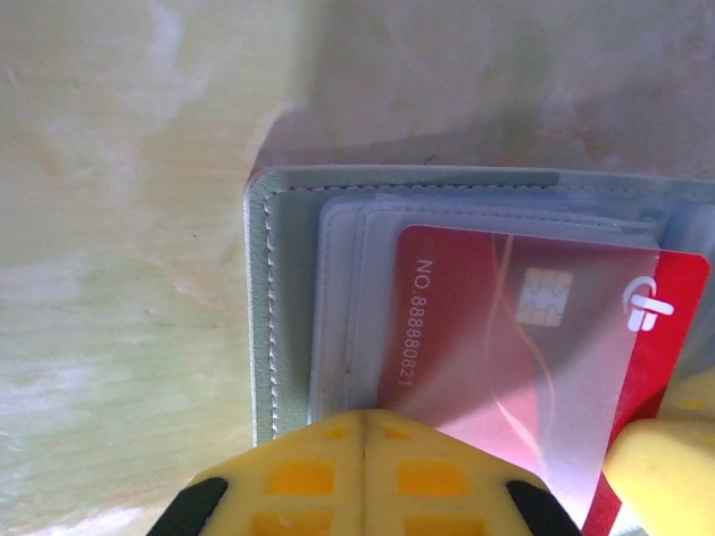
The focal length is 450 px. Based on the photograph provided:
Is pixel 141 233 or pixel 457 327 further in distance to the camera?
pixel 457 327

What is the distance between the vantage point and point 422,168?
0.269 feet

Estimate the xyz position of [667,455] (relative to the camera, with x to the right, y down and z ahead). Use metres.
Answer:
(0.057, 0.035, 0.081)

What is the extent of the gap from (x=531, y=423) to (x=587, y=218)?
44mm

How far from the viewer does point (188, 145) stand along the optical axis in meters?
0.063

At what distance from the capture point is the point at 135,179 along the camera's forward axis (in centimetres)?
6.1

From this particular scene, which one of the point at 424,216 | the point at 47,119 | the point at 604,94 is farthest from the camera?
the point at 604,94

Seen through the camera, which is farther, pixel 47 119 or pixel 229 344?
pixel 229 344

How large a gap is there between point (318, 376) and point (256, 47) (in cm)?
5.6

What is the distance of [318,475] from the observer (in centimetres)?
7.0

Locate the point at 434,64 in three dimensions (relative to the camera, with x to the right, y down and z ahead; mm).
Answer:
(13, -35, 76)

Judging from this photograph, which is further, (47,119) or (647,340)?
(647,340)

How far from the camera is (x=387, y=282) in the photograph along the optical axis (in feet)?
0.258

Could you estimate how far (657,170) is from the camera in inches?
4.86

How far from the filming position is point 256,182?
0.069 m

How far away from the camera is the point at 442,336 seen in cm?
8.5

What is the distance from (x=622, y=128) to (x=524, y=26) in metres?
0.044

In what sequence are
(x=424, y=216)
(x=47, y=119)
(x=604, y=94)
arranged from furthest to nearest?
1. (x=604, y=94)
2. (x=424, y=216)
3. (x=47, y=119)

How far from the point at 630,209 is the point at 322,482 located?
91 mm

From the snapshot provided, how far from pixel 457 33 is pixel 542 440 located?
0.083 meters

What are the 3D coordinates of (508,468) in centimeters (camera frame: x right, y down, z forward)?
(2.3, 3.0, 6.7)

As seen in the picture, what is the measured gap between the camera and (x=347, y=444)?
0.244ft

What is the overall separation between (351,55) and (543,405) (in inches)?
3.05
